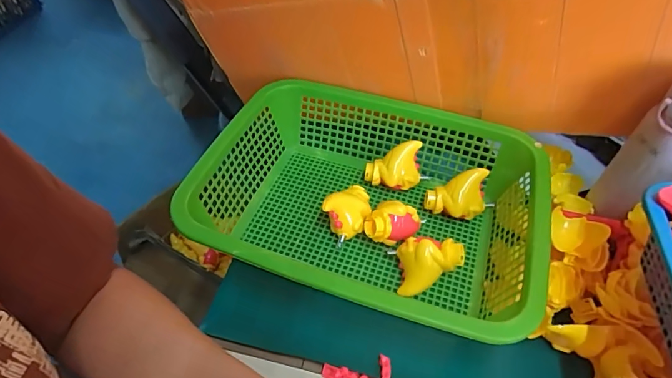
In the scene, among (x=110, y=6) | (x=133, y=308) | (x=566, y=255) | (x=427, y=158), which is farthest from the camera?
(x=110, y=6)

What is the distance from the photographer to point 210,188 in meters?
0.441

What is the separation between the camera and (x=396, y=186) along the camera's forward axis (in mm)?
515

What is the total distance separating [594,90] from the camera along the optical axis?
429 mm

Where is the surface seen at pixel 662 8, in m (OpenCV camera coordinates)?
(0.271, -0.150, 0.345)

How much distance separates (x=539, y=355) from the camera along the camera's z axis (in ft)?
1.332

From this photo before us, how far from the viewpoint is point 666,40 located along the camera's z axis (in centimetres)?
36.6

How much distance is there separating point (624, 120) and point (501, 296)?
0.235 m

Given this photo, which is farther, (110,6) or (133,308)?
(110,6)

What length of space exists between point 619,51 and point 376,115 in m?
0.253

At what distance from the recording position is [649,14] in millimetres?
352

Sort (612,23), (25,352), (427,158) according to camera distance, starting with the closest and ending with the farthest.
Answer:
1. (25,352)
2. (612,23)
3. (427,158)

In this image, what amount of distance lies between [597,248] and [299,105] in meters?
0.371

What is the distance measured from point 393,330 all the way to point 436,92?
0.274 m

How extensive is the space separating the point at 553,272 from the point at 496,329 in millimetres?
135

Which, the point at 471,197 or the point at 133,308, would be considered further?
the point at 471,197

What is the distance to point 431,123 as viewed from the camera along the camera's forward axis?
0.502m

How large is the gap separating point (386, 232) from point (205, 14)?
33.8cm

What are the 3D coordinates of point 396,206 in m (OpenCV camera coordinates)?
(0.066, 0.019, 0.455)

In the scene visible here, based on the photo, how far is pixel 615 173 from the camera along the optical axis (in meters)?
0.432

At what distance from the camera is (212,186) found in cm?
44.3

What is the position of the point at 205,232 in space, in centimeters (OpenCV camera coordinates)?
(-11.9, 4.0, 37.9)
